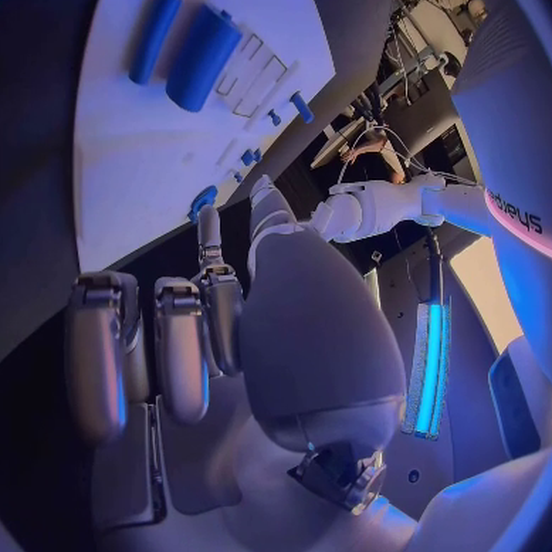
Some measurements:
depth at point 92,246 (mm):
173
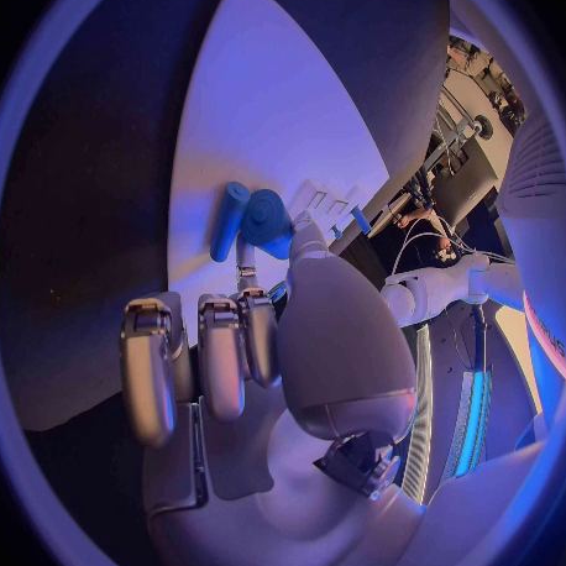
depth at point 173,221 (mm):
82
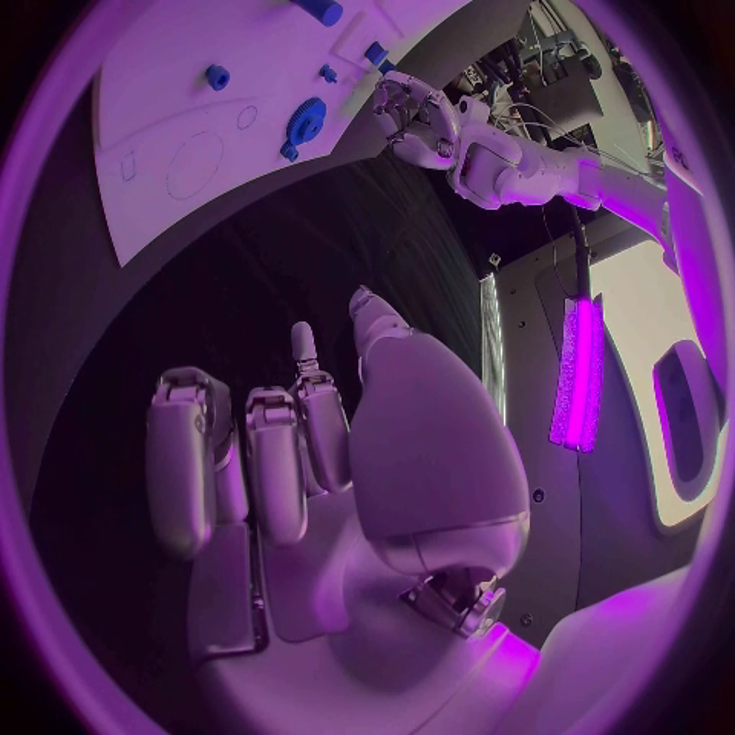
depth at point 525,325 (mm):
1772
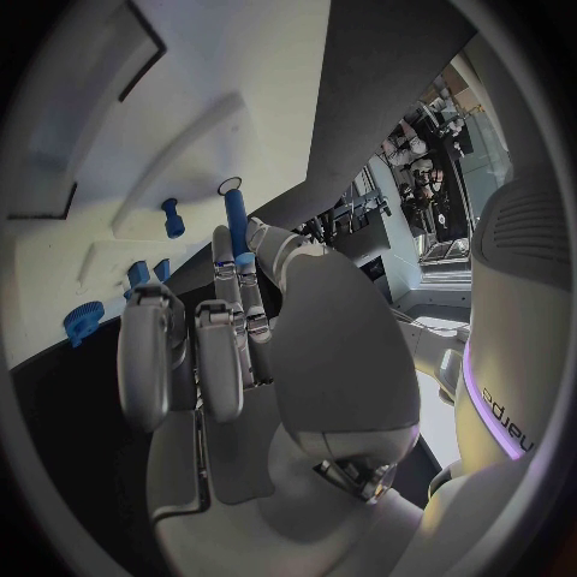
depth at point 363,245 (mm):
1327
